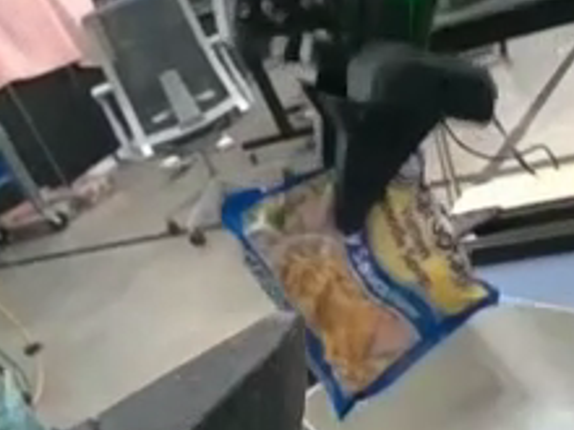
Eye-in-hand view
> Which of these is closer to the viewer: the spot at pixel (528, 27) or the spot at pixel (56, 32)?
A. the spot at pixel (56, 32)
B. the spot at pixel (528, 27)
B
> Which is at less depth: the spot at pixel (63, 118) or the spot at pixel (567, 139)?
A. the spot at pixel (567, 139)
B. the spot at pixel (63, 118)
A
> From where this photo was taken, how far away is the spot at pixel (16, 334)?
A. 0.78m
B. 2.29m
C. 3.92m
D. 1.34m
C
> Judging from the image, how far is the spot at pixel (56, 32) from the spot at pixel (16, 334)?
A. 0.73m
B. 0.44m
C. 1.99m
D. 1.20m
C
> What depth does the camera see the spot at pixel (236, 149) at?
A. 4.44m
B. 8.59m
A
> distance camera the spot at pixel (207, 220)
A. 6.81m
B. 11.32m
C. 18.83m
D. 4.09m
D
